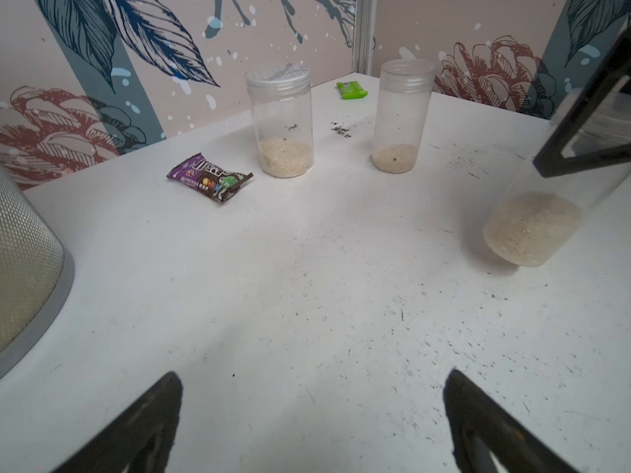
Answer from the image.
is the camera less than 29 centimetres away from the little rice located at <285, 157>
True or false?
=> False
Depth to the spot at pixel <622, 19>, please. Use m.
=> I'd say 0.404 metres.
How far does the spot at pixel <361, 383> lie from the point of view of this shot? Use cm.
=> Roughly 19.9 centimetres from the viewpoint.
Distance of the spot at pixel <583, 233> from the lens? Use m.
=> The depth is 0.295 metres.
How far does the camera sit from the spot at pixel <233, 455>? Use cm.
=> I'd estimate 17.2 centimetres.
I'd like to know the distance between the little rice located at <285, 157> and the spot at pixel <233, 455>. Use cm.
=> Roughly 30.4 centimetres in a straight line.
